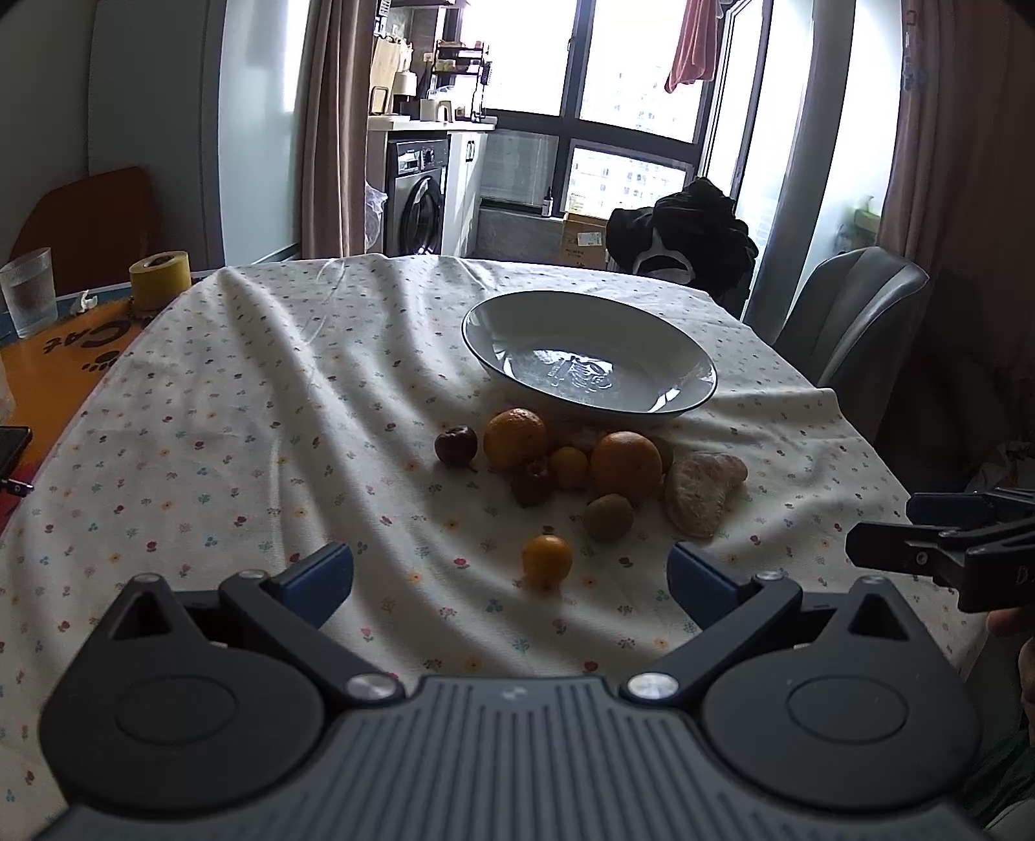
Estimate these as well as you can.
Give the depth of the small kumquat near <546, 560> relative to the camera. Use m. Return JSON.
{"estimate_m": 0.224}
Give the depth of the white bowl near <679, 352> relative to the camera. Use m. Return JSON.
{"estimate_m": 0.406}
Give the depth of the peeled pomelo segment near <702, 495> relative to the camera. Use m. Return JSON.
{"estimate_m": 0.276}
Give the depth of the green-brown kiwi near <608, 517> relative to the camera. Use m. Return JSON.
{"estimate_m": 0.252}
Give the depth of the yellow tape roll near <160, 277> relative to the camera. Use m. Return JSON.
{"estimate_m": 0.424}
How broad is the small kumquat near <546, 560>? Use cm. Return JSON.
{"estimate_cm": 2.4}
